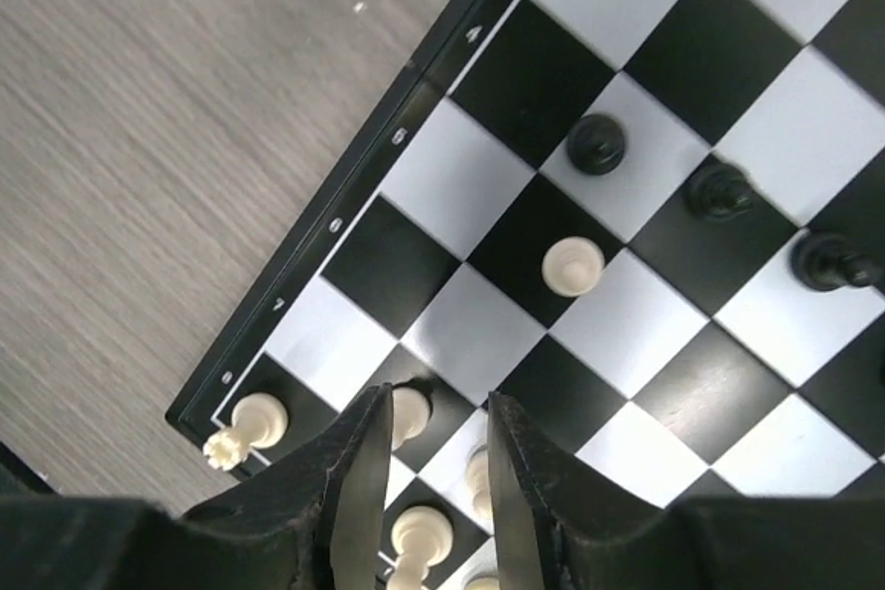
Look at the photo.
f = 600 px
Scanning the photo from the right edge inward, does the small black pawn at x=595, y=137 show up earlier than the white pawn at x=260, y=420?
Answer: yes
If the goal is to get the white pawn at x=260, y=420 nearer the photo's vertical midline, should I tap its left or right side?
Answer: left
